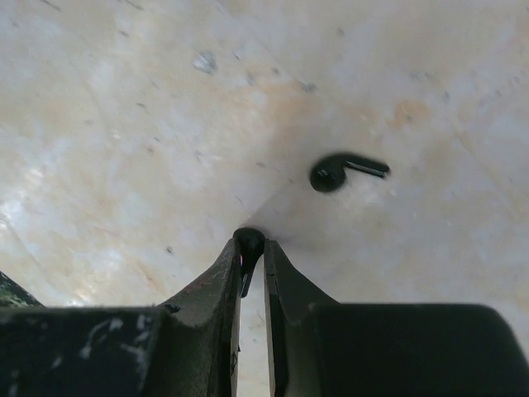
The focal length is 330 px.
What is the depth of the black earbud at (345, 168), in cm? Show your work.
Real size: about 2.9 cm
Opposite edges: (309, 178), (377, 161)
Apparent size = sqrt((377 - 309)^2 + (178 - 161)^2) = 70 px
Depth = focal length * real size / apparent size = 330 * 2.9 / 70 = 13.7 cm
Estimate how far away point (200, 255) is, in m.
0.16
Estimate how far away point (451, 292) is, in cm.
15.2
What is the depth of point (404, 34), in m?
0.12
